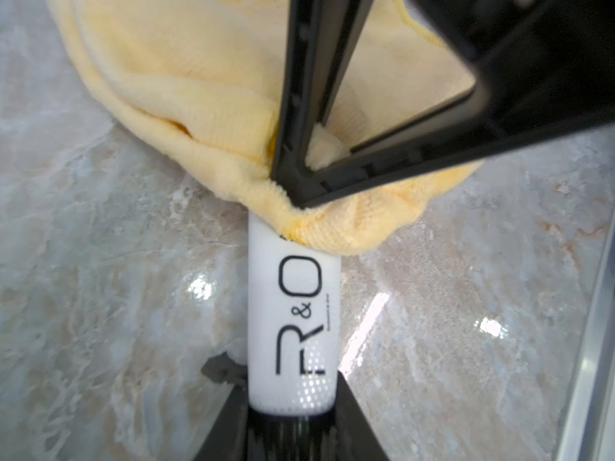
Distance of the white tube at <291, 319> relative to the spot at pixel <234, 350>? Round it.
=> About 4 centimeters, straight-line.
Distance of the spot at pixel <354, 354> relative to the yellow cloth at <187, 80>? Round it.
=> About 12 centimeters, straight-line.
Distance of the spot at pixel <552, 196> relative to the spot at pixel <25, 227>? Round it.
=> About 26 centimeters, straight-line.
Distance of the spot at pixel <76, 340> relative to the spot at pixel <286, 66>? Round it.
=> About 11 centimeters, straight-line.
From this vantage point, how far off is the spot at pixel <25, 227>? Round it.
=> The spot at pixel <25, 227> sits about 9 centimeters away.
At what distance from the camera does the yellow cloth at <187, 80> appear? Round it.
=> It's 9 centimeters away.
